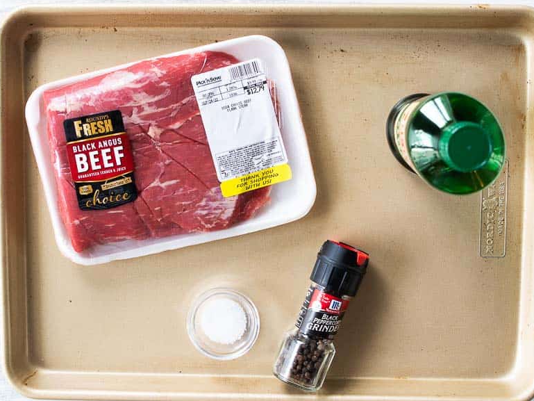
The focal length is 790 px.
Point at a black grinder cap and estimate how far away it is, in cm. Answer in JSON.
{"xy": [339, 268], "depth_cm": 59.4}
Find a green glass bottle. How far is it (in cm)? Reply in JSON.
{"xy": [447, 140], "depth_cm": 51.5}
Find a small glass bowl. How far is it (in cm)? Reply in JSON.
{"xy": [221, 347], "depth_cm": 63.1}
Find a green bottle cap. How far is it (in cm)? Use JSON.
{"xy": [464, 146], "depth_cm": 51.3}
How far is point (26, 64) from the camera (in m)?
0.627
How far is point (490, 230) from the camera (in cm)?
63.2
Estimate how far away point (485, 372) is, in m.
0.638
